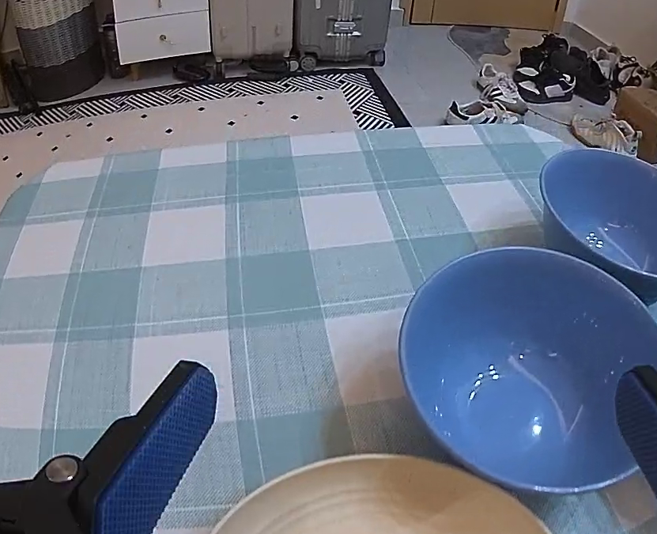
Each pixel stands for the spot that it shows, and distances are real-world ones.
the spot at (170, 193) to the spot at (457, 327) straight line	36.8 cm
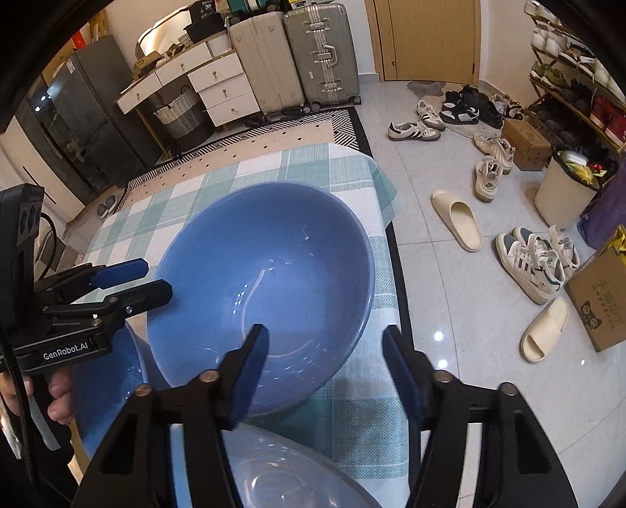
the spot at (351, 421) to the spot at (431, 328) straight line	54.2 cm
